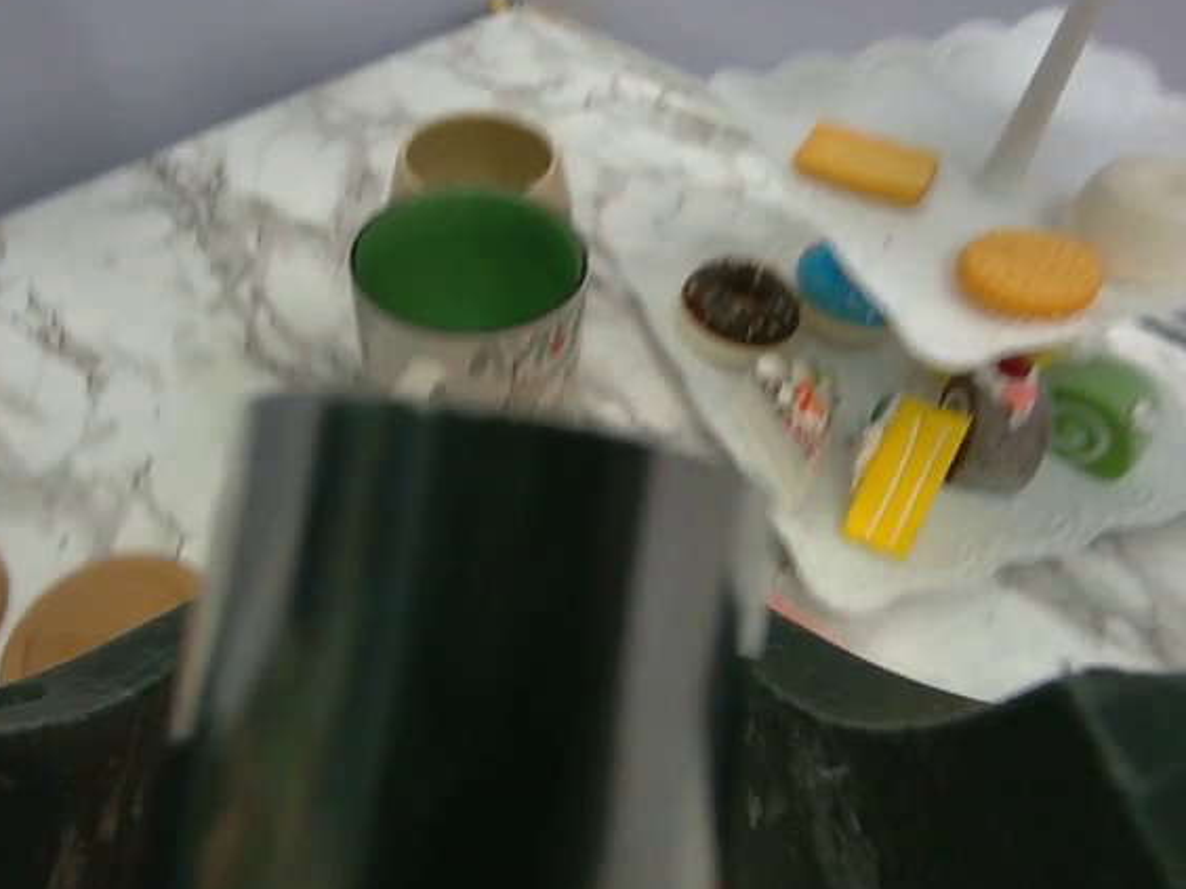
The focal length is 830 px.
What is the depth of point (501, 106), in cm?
63.0
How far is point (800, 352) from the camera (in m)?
0.448
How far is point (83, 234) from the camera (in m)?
0.526
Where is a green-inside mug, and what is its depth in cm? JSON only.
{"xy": [467, 278], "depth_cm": 40.2}
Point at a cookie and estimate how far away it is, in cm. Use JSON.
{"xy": [1025, 274], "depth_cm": 30.1}
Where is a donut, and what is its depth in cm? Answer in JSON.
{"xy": [739, 312], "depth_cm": 44.4}
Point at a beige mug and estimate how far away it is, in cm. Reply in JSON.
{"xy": [474, 148], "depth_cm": 47.0}
